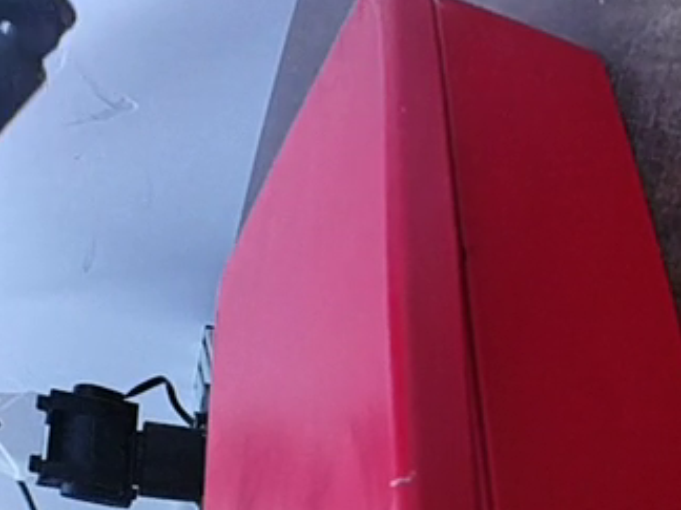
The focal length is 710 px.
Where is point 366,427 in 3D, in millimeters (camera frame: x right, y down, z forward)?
(4, 28, 116)

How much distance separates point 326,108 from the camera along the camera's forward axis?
18.5 centimetres

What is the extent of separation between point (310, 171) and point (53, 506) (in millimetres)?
739

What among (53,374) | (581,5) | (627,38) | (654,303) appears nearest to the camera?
(654,303)

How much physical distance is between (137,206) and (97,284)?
3.69 inches

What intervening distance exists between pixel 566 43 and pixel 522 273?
79mm

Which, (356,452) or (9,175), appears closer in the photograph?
(356,452)

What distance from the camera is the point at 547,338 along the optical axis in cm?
12.2

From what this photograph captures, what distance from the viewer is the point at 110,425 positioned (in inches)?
20.68

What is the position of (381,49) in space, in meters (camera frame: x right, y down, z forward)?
(0.008, -0.045, 0.151)

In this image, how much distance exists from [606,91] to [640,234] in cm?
4.5

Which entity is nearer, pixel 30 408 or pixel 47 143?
pixel 30 408

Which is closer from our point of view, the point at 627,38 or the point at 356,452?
the point at 356,452

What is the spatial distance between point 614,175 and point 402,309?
7.0cm

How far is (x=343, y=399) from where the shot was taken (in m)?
0.128

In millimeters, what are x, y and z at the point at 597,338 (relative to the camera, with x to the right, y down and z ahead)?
(47, 16, 126)

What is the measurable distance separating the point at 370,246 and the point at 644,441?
0.061 m

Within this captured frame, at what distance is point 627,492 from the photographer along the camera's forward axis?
0.111 m

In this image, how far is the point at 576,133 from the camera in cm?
15.6

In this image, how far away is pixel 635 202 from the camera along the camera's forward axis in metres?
0.150

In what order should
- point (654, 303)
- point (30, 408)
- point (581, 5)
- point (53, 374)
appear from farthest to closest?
1. point (53, 374)
2. point (30, 408)
3. point (581, 5)
4. point (654, 303)

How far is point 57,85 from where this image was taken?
2.163 ft

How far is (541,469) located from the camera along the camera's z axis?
0.108 metres
